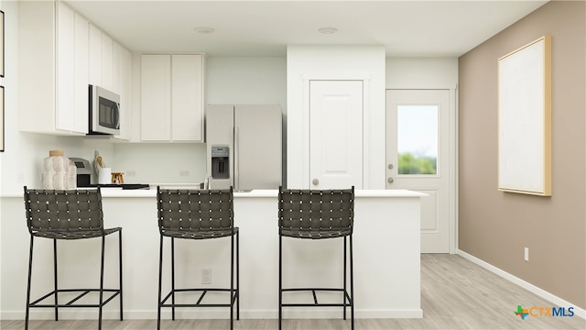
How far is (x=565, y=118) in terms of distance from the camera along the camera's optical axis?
3.46 meters

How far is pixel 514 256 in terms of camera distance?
14.0ft

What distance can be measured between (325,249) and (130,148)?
11.5 ft

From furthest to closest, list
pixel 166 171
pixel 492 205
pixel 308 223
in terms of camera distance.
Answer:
pixel 166 171 > pixel 492 205 > pixel 308 223

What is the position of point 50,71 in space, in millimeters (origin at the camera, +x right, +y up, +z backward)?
(-2027, 786, -3594)

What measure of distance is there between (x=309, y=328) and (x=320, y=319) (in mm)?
203

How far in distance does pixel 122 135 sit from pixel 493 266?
4450mm

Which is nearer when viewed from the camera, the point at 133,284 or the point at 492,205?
the point at 133,284

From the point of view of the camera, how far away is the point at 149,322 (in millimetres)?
3152

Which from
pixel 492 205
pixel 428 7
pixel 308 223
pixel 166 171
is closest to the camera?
pixel 308 223

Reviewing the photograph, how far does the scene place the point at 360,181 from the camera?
16.4ft

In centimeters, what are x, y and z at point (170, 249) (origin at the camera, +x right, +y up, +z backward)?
(-92, -64, -323)

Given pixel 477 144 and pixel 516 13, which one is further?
pixel 477 144

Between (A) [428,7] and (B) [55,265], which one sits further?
(A) [428,7]

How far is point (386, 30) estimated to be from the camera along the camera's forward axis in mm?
4461

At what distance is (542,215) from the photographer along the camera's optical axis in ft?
12.4

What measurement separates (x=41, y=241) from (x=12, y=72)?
1.43 m

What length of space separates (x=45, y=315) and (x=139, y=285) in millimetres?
744

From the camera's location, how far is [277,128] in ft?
16.4

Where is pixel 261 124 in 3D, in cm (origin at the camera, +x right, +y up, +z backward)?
(-37, 48, -501)

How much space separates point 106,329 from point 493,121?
419 centimetres

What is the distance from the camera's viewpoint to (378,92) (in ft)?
16.4

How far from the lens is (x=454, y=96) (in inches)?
224
